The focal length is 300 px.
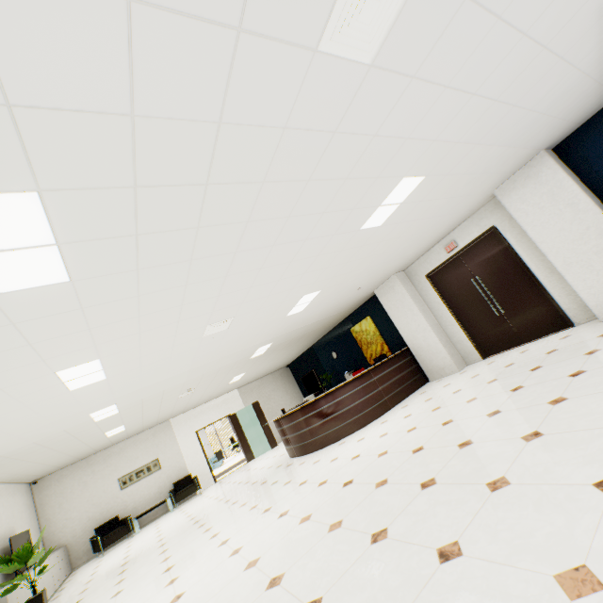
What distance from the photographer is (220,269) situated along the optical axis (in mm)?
3549

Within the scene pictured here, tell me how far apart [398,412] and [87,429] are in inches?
287

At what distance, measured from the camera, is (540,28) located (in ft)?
8.37

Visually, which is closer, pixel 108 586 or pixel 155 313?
pixel 155 313

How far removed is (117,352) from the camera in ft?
13.8

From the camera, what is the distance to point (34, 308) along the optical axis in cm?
259

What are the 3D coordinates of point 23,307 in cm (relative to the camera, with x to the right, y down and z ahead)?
(-232, 5, 251)

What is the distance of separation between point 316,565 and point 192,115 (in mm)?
3586

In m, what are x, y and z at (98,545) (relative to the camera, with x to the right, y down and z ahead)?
(-6.09, 7.30, 9.04)

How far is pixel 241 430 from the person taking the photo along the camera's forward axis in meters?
13.0

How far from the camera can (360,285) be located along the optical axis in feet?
25.3

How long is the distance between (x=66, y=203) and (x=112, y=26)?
106 centimetres

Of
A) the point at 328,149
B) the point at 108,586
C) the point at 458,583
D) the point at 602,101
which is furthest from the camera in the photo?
the point at 108,586

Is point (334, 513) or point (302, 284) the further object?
point (302, 284)

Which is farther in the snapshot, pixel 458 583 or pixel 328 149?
pixel 328 149

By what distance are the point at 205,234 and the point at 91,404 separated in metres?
4.92

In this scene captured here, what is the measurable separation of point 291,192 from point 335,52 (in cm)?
119

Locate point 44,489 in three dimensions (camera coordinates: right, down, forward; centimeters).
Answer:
(-843, 617, 990)

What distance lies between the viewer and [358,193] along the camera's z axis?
3.52m

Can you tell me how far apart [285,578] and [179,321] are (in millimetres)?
3132

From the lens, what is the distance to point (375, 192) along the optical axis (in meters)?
3.70

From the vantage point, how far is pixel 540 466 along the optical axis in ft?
7.60

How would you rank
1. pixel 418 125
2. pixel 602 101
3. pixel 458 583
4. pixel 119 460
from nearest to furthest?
pixel 458 583 → pixel 418 125 → pixel 602 101 → pixel 119 460
